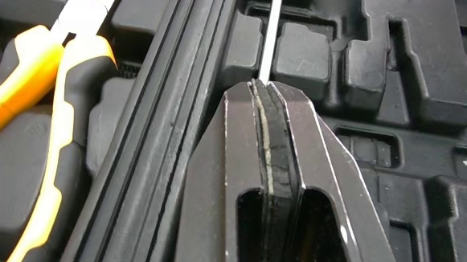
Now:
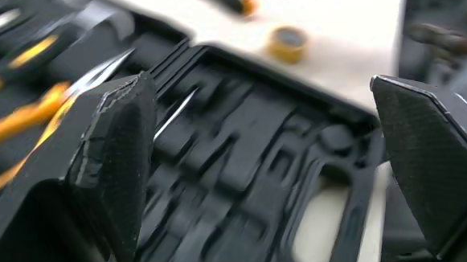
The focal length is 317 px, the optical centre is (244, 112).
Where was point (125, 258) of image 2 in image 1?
on the gripper
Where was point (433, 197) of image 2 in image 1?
on the gripper
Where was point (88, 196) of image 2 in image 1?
on the gripper
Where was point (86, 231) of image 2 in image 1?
on the gripper
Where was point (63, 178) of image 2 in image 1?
on the gripper
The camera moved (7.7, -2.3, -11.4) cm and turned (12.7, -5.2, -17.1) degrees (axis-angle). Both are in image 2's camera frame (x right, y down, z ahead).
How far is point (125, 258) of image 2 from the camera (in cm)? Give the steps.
Same point in image 1: it moves with the camera, so can't triangulate
Estimated depth ≈ 6.9 cm
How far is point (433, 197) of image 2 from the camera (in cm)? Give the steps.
Same point in image 1: it moves with the camera, so can't triangulate
Estimated depth ≈ 6.9 cm
